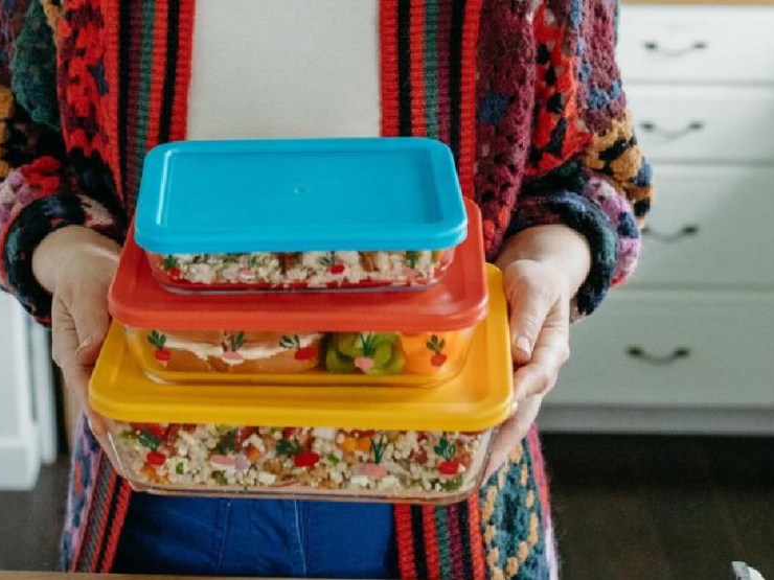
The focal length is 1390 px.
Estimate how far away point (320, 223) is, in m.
0.70
